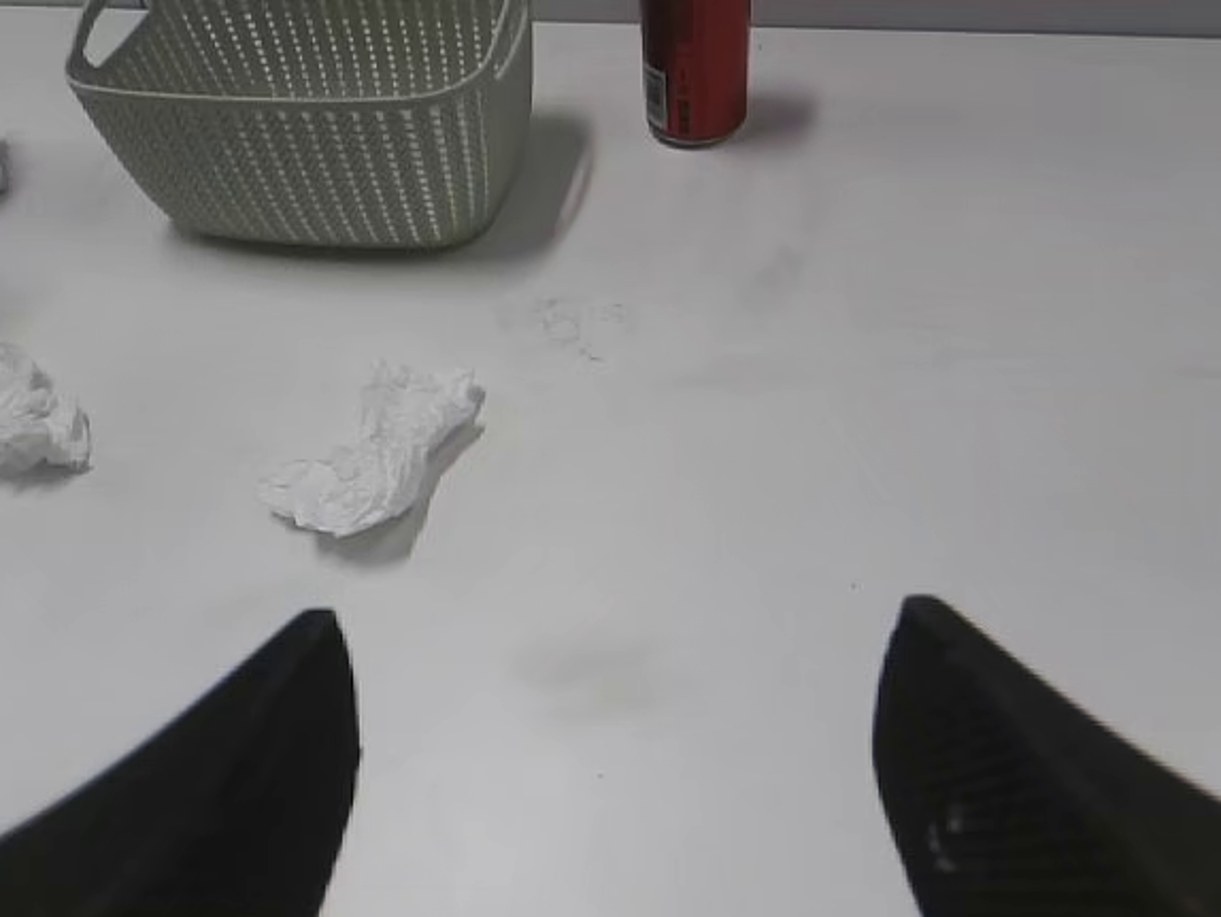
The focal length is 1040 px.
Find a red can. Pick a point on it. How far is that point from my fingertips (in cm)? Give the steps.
Where the fingertips would meet: pixel (620, 691), depth ≈ 12.1 cm
Red can: pixel (698, 69), depth ≈ 52.2 cm
Forward = object depth - fingertip depth = 52.2 - 12.1 = 40.1 cm
Right of the fingertips ≈ 3.5 cm
Down from the fingertips ≈ -22.6 cm
Straight-line distance = sqrt(forward^2 + right^2 + down^2) = sqrt(40.1^2 + 3.5^2 + (-22.6)^2) = 46.2 cm
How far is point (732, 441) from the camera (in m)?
0.421
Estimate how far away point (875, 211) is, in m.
0.511
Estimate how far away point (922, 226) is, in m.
0.500
